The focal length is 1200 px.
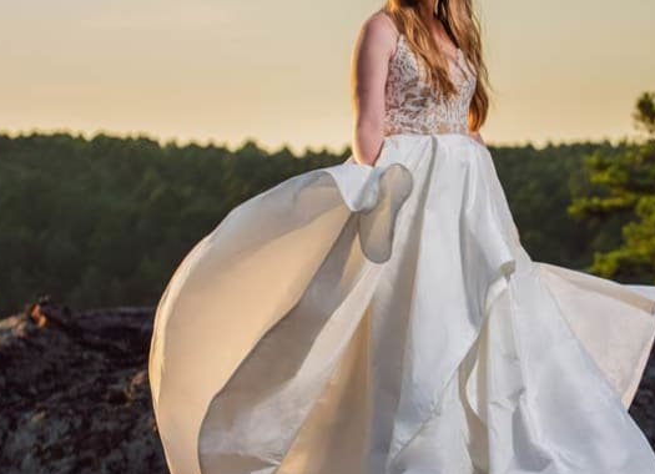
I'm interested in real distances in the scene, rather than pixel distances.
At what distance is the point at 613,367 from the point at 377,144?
5.08 feet

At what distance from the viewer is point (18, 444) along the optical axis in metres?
7.28

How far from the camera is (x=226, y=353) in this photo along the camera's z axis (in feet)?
16.4

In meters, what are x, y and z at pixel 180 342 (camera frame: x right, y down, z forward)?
(-0.61, 0.44, 5.00)

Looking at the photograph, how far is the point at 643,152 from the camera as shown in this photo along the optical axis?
1200 inches

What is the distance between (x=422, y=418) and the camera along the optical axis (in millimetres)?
4580

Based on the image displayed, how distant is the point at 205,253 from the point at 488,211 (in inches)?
46.8

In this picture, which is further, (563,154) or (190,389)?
(563,154)

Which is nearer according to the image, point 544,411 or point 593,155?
point 544,411

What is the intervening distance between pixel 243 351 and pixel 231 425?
355 millimetres

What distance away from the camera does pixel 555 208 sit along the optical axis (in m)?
43.0

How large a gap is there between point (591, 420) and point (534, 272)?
2.32ft

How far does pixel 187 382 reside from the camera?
5003 mm

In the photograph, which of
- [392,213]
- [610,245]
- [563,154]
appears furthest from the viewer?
[563,154]

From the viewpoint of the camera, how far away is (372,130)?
4957 millimetres

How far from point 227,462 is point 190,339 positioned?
0.55 meters

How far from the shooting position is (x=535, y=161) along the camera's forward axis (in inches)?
2025

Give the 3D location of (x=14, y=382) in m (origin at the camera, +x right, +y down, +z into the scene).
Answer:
(-2.00, 0.93, 7.75)

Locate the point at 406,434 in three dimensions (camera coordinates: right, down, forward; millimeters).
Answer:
(300, 753, 4584)

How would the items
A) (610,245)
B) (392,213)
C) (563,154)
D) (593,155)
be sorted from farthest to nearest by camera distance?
(563,154)
(610,245)
(593,155)
(392,213)

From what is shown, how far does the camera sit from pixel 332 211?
4.83 metres

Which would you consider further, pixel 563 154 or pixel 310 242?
pixel 563 154

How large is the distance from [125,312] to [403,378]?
4.60 m
